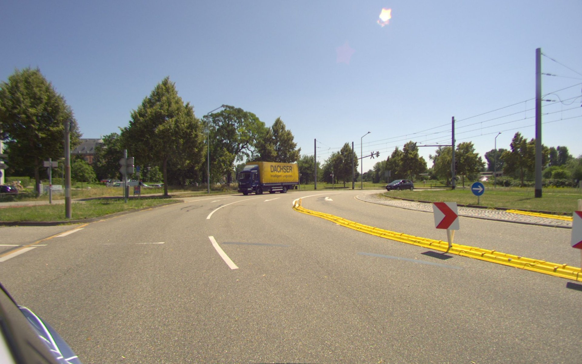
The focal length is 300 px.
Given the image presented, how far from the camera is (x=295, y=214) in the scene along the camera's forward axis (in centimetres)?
1126

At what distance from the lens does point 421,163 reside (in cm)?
5839

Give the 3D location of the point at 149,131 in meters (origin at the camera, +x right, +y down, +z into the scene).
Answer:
(-13.56, -4.77, 29.99)

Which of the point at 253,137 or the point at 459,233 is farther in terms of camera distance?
the point at 253,137

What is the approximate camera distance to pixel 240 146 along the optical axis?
156ft

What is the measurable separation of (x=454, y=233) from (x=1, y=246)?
10579mm

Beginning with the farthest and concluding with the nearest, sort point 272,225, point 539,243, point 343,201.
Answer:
point 343,201, point 272,225, point 539,243

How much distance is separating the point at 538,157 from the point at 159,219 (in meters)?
70.5

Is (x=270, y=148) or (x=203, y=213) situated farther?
(x=270, y=148)

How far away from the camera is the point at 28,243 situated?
7026 mm

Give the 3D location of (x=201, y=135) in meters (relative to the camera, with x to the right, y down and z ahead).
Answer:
(-8.77, -4.55, 31.09)

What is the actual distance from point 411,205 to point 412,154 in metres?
50.2

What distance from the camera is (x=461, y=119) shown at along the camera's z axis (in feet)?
118

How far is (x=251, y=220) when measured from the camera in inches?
399

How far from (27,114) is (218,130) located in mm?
29754

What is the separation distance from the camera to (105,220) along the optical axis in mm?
11235

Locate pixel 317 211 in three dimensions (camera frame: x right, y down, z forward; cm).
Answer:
(123, 117, 1201)

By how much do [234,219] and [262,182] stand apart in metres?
23.1

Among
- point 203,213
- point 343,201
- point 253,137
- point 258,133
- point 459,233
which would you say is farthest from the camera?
point 258,133

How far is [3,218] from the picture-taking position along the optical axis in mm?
10944

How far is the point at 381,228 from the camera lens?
7555 mm

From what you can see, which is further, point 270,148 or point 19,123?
point 270,148

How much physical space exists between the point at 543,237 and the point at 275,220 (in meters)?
6.68
